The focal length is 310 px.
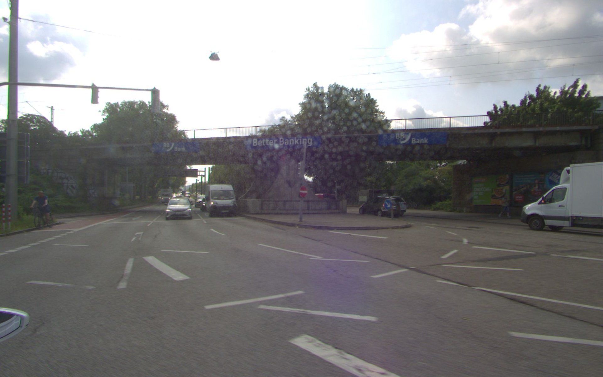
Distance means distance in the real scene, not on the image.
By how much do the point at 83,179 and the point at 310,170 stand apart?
37520 millimetres

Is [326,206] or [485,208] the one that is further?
[485,208]

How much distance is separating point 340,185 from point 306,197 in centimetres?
2494

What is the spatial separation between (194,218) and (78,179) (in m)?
19.3

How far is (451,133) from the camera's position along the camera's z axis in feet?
76.2

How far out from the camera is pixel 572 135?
2233cm

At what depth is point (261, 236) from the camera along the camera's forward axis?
1200 centimetres

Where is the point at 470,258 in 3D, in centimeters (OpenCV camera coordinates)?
(412, 149, 752)

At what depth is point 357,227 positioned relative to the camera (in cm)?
1454

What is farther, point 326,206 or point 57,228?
point 326,206

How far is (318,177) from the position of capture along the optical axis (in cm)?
6106

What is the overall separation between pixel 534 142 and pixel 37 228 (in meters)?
31.4

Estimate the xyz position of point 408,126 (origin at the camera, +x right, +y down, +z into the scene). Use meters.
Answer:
(8.36, -5.08, 24.17)

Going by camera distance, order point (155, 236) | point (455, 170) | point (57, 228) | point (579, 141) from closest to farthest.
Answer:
point (155, 236)
point (57, 228)
point (579, 141)
point (455, 170)

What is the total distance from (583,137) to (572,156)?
5.54 ft

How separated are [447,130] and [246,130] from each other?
1681cm

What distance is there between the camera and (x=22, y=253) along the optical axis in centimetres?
849

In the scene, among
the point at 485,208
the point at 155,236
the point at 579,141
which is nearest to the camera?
the point at 155,236

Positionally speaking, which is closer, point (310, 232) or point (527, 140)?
point (310, 232)

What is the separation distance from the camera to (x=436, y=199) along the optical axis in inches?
1562

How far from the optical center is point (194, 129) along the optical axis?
28517 mm

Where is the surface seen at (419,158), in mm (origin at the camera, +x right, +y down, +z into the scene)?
(12247, -3620, 32125)

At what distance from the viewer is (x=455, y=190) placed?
30.8m
